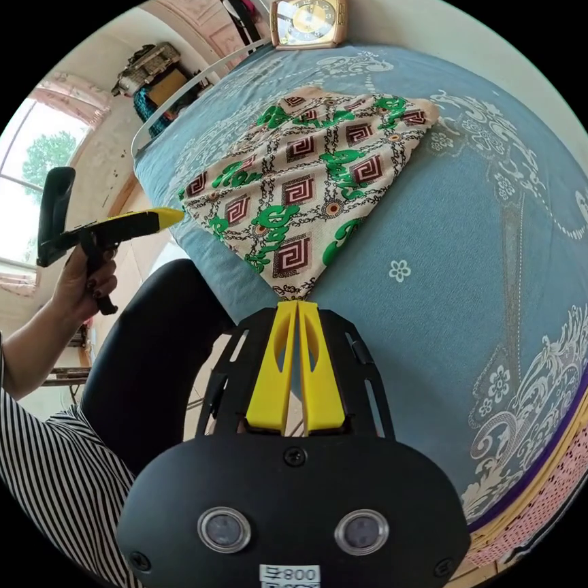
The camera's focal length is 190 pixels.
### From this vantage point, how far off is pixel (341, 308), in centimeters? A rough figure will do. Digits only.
25

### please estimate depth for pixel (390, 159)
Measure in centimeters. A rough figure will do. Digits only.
26

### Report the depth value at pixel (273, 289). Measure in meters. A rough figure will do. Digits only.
0.28

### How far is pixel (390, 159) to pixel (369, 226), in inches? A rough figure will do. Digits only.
6

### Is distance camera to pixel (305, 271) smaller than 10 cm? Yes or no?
no

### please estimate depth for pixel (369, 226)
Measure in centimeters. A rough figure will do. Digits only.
26

